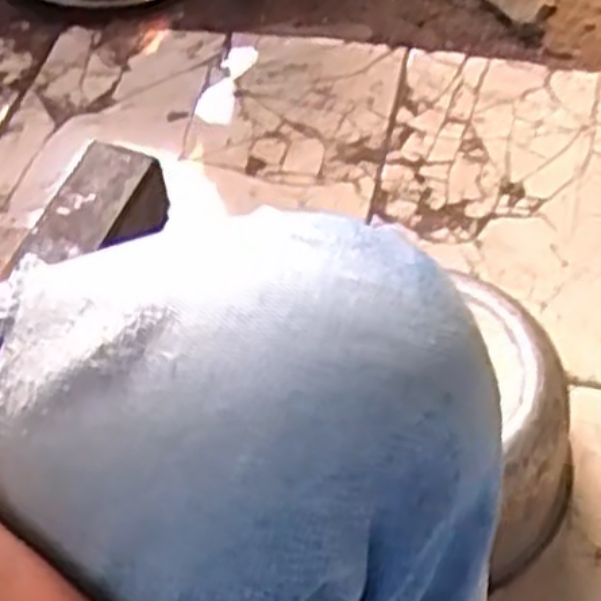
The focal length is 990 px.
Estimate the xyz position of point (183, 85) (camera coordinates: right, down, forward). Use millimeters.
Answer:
(-126, -230, 1049)

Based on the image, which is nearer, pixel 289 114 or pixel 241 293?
pixel 241 293

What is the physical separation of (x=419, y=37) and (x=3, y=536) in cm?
87.6

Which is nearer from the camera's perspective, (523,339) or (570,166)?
(523,339)

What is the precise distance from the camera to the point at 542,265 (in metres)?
0.891

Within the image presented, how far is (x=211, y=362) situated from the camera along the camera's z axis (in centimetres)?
27.8

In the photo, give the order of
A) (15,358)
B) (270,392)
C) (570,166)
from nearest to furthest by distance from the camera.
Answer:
(270,392) → (15,358) → (570,166)

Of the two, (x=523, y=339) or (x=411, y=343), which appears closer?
(x=411, y=343)

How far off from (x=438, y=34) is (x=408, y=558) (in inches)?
34.44

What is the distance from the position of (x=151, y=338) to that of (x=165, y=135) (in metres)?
0.751

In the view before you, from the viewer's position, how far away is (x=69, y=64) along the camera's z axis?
106.8 cm

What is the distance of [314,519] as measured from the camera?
285mm

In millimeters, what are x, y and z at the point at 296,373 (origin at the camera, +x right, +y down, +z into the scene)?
(-1, 20, 274)

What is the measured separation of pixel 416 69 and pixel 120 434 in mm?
826

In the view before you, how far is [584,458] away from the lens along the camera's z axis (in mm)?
772

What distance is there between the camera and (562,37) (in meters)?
1.034

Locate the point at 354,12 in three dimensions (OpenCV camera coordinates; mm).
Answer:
(60, -319, 1078)

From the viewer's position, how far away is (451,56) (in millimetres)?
1047

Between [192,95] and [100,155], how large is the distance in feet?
1.020

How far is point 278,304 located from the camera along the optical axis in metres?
0.279

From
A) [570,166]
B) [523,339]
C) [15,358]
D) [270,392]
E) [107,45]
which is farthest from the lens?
[107,45]

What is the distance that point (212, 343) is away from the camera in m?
0.280

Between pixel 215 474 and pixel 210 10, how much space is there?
872 mm
